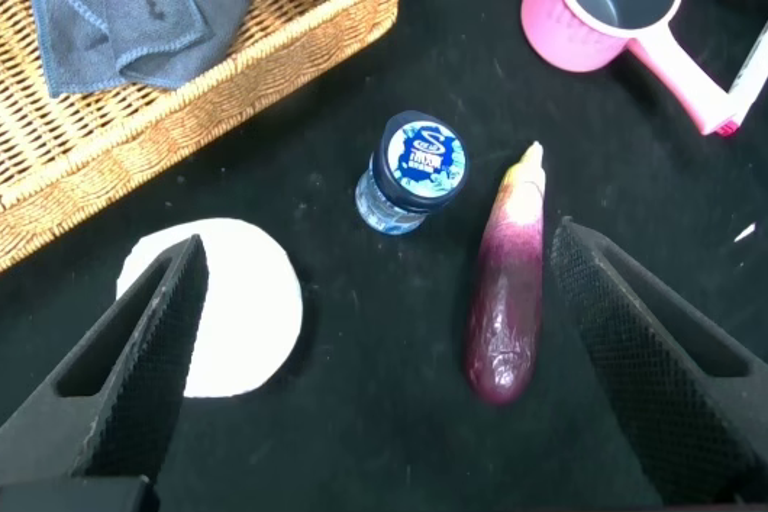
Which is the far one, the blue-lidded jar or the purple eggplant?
the purple eggplant

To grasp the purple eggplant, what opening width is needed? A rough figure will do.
4cm

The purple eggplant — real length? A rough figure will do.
16cm

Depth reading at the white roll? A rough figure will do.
27cm

